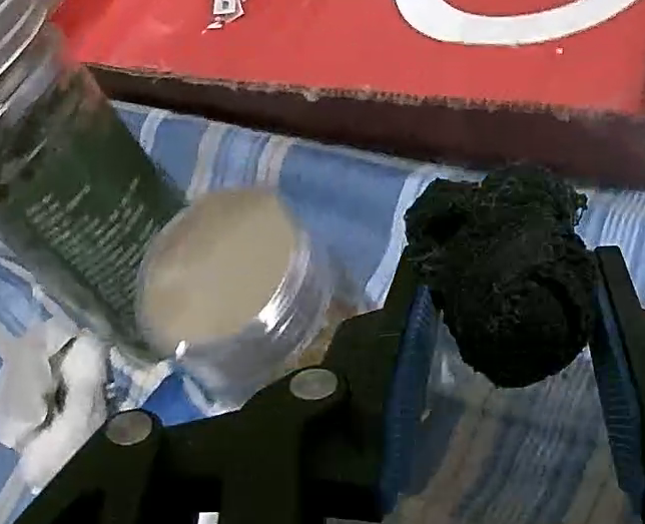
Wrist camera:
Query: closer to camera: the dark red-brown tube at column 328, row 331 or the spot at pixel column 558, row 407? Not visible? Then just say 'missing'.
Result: missing
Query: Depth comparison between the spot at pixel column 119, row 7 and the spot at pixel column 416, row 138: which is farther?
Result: the spot at pixel column 119, row 7
